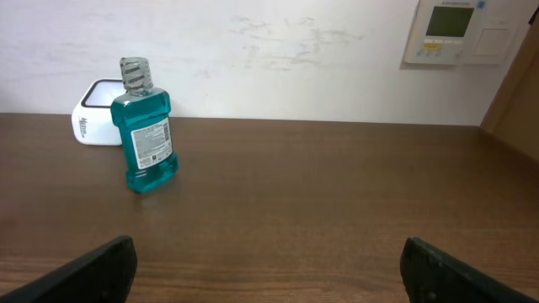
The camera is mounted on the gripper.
<question>Would the white printed label go between two walls 120 mm apart?</question>
<answer>Yes.</answer>
<question>Estimate how far from the lens the white printed label is.</question>
<answer>363 mm.</answer>
<question>What distance is the bottle from the camera at?</question>
<answer>334 mm.</answer>
